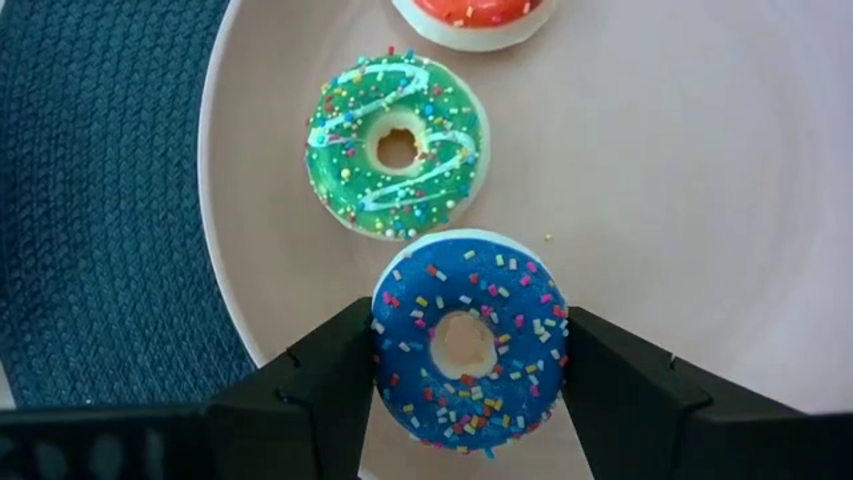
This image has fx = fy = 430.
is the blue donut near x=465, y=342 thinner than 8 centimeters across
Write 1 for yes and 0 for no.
1

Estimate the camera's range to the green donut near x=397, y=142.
12 centimeters

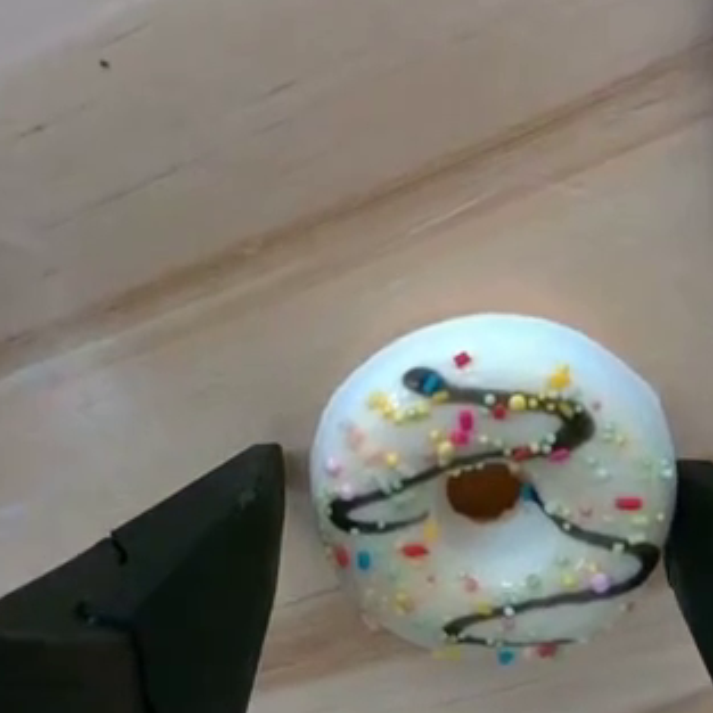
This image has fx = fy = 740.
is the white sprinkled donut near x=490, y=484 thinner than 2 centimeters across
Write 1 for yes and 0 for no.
0

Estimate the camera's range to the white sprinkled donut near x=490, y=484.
10 centimeters

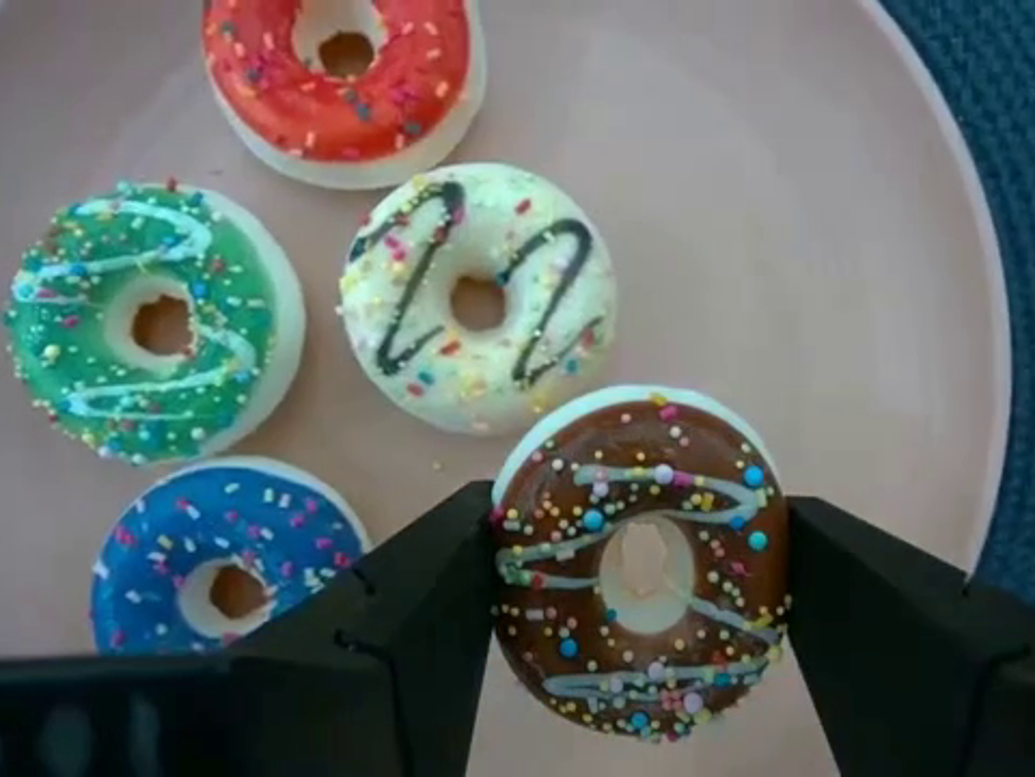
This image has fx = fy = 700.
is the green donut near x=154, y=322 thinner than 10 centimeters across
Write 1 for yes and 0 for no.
1

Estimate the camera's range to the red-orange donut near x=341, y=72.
13 centimeters

